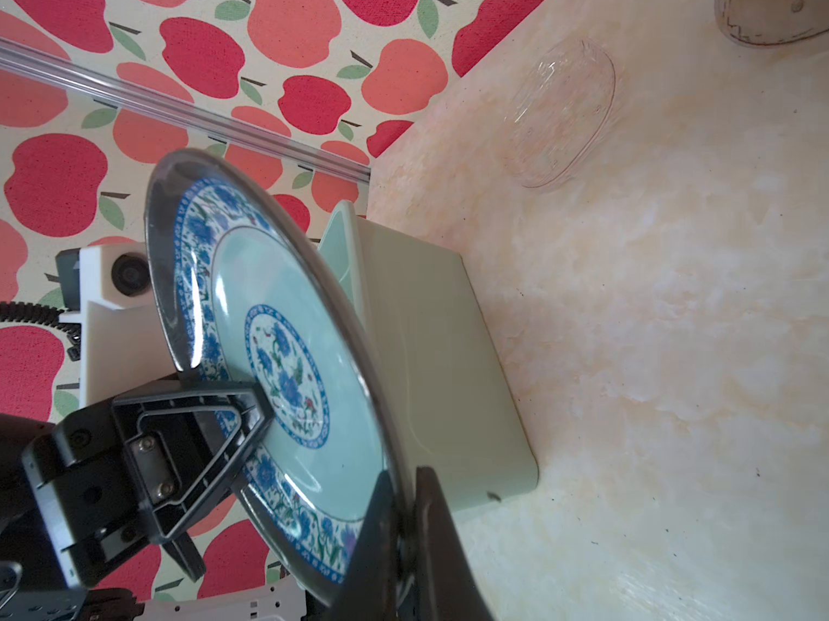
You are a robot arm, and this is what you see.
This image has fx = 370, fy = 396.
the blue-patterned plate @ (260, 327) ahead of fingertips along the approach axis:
6 cm.
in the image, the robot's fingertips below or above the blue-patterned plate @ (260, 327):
Below.
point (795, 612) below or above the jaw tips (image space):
Below.
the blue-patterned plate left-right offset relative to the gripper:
Left 6 cm.
